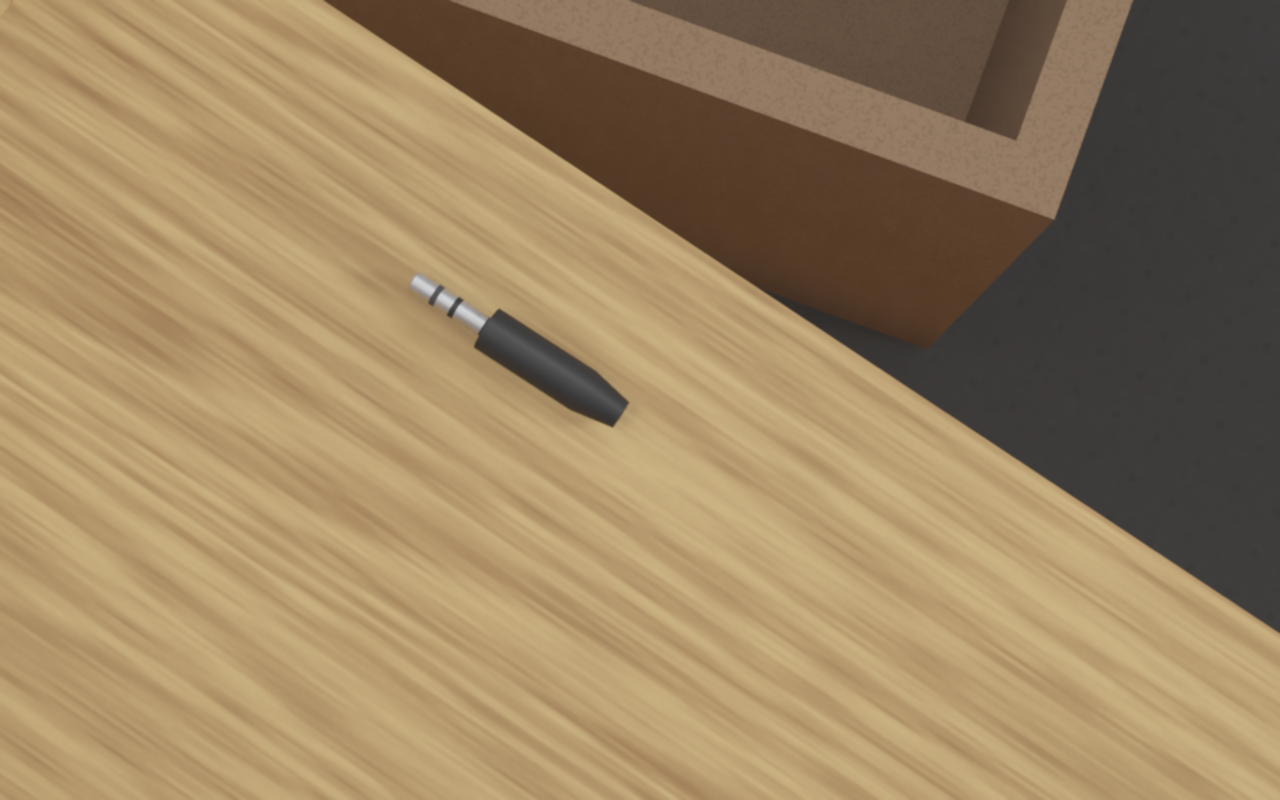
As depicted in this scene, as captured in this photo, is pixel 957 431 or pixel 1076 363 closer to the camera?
pixel 957 431

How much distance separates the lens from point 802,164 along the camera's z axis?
0.512m

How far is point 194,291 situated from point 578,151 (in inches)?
8.20

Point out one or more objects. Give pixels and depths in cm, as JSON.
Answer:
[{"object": "plug", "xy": [528, 355], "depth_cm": 38.6}]

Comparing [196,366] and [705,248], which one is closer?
[196,366]

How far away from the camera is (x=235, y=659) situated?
1.279 ft

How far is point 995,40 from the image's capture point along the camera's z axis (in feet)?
2.279

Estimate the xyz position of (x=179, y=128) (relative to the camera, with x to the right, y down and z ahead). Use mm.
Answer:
(-73, -43, 397)

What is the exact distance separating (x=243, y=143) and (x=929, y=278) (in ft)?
0.758

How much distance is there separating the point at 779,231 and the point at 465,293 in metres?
0.214

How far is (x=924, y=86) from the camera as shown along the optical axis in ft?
2.298

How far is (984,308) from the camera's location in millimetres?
698

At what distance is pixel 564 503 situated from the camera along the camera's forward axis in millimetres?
392

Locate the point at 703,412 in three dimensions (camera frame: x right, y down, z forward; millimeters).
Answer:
(10, 2, 393)

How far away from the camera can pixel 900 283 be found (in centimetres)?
60.8

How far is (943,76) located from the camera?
70.1cm

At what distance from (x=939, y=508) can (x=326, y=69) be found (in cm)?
11.9
